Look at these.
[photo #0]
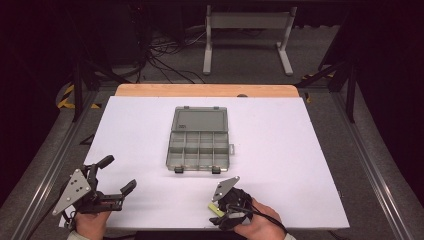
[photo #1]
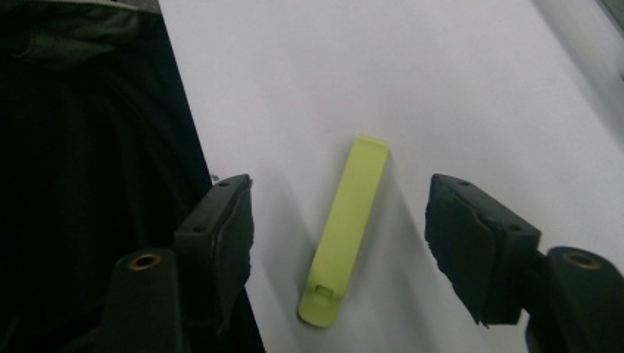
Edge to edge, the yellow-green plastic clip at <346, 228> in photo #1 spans 14 mm.
